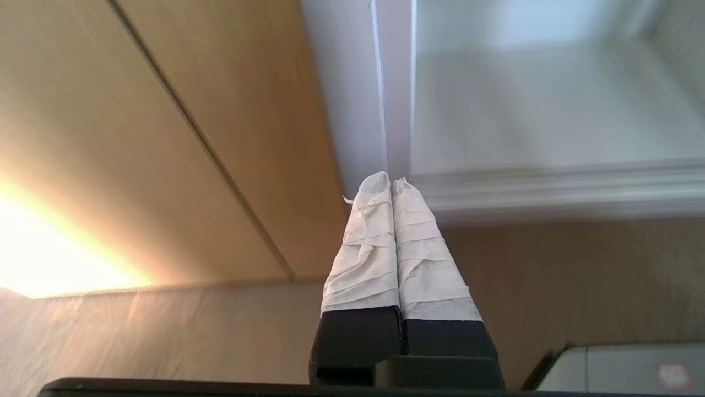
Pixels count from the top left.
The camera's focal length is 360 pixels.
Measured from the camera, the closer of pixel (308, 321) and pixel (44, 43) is pixel (44, 43).
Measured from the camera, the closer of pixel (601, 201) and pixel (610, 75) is pixel (601, 201).
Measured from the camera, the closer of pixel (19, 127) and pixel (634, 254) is pixel (19, 127).
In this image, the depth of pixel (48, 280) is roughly 790 mm.
